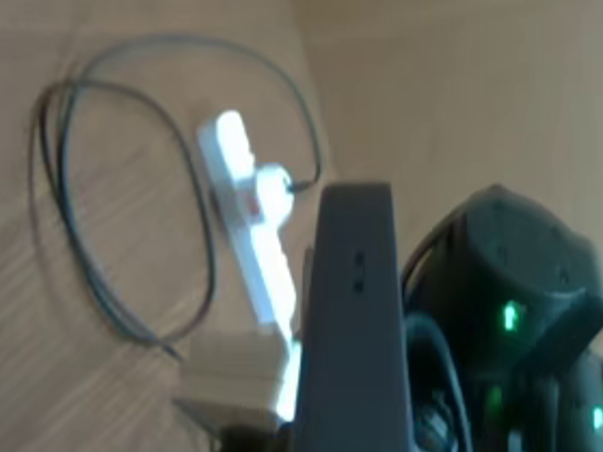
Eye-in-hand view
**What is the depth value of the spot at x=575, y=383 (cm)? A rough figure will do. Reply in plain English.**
The z-distance from the camera to the spot at x=575, y=383 is 32cm.

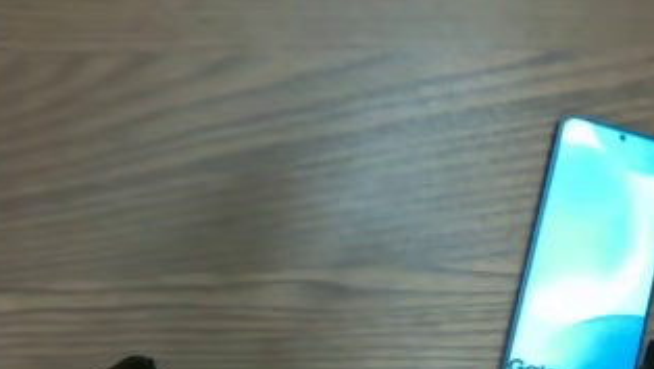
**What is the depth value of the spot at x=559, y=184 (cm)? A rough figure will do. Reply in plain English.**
The z-distance from the camera to the spot at x=559, y=184 is 37cm.

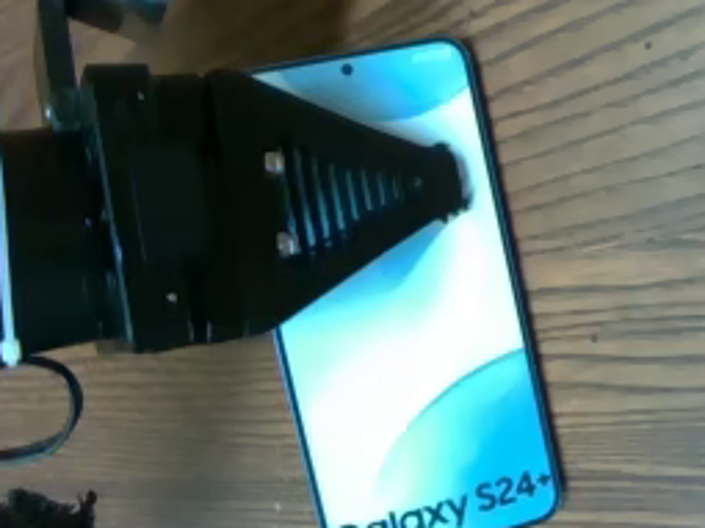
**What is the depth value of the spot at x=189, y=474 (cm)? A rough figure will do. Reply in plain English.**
The z-distance from the camera to the spot at x=189, y=474 is 41cm.

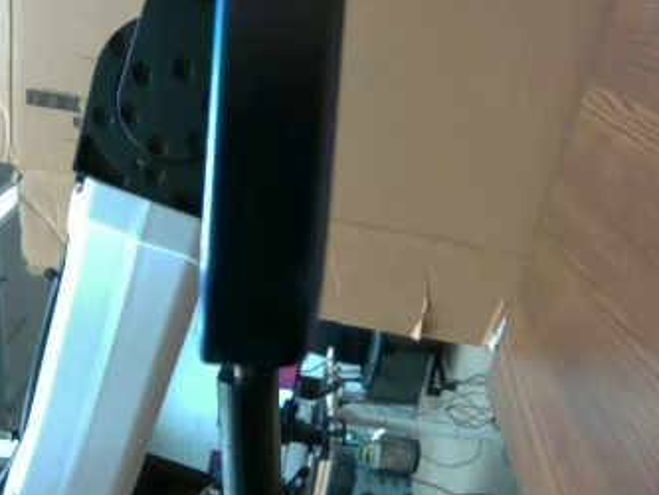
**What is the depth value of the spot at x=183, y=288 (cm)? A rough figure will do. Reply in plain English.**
The z-distance from the camera to the spot at x=183, y=288 is 24cm.

